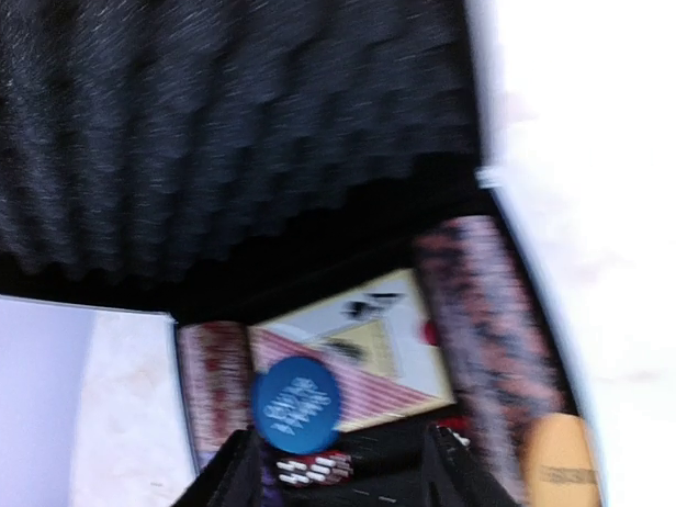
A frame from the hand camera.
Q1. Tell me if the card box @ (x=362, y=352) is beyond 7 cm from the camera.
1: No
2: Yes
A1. 2: Yes

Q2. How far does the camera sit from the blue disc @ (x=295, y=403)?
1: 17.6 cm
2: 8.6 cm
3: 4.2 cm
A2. 1: 17.6 cm

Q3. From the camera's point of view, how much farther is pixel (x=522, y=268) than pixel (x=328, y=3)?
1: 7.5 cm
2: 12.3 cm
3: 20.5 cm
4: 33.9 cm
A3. 1: 7.5 cm

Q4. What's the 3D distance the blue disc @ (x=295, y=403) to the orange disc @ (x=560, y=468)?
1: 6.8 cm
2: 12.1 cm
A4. 2: 12.1 cm

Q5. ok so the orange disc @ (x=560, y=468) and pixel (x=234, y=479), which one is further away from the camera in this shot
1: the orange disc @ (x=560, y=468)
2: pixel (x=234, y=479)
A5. 1: the orange disc @ (x=560, y=468)

